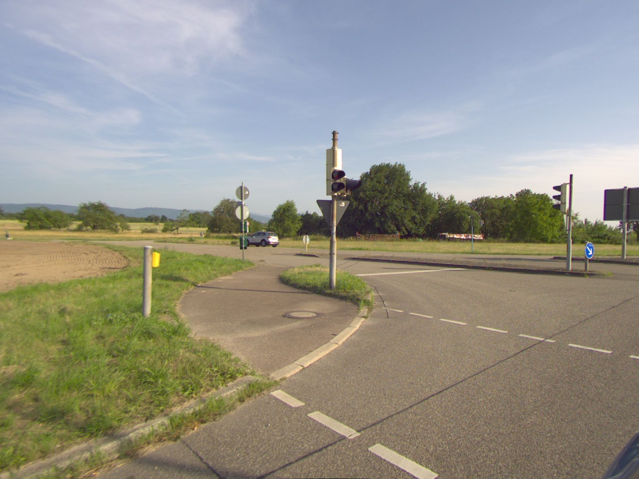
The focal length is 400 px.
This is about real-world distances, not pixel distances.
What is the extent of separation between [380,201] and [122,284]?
70992 millimetres

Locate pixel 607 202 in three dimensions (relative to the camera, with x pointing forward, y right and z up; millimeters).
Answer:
(22468, 16738, 2072)

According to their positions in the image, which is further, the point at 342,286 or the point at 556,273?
the point at 556,273

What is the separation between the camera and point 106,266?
1969 cm

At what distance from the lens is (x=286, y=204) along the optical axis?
6819 cm

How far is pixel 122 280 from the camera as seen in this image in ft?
33.6

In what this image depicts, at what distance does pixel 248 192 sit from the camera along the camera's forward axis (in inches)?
685

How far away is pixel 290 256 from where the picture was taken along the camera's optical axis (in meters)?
26.3

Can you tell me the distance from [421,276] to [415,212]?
65515 mm

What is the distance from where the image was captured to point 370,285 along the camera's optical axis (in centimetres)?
1048

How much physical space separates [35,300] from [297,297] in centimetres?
478

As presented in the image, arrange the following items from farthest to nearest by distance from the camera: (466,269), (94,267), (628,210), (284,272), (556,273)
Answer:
(628,210) > (94,267) > (466,269) > (556,273) > (284,272)

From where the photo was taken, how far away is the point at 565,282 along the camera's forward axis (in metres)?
12.0

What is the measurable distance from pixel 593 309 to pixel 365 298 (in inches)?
178

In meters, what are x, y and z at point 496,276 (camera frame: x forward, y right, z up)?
(13.56, 6.12, -1.24)

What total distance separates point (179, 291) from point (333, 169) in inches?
178

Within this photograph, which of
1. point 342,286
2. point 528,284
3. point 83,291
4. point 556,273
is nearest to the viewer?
point 83,291

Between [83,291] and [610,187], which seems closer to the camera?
[83,291]

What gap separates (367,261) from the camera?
68.8 feet

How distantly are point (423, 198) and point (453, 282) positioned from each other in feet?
224

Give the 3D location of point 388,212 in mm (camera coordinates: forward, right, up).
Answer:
(73360, 12836, 4842)

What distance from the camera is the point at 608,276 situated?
13464 mm

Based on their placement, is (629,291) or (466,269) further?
(466,269)
